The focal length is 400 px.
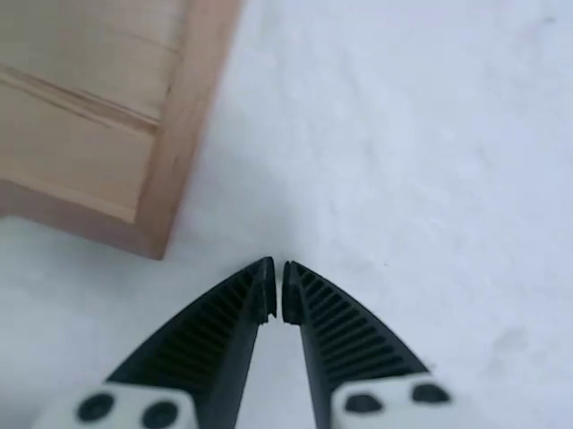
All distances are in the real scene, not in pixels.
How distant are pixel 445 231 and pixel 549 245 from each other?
0.105 ft

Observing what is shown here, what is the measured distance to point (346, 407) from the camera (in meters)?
0.07

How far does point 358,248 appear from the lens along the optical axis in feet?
0.41

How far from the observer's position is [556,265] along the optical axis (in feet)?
0.41

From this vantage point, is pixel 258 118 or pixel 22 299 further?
pixel 22 299

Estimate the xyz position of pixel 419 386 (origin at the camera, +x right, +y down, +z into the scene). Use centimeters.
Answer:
(2.3, 3.3, 7.7)

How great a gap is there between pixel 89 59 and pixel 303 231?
72mm

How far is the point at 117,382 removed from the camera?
0.08 meters

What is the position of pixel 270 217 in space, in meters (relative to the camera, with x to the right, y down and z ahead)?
(-0.008, 0.001, 0.120)

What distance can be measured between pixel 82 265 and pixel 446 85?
11.9cm

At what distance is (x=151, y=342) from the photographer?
3.57 inches

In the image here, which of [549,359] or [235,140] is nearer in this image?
[235,140]

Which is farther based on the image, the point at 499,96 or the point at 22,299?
the point at 22,299

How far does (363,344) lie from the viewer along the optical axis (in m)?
0.09

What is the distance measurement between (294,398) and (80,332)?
0.257ft

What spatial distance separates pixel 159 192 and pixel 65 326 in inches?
2.52

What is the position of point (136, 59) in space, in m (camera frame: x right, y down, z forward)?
(-0.040, -0.038, 0.100)

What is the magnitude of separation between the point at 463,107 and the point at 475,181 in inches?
0.85

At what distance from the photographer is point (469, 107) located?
10.7 cm

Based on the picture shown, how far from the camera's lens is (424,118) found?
108 mm

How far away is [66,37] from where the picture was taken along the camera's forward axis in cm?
9.8
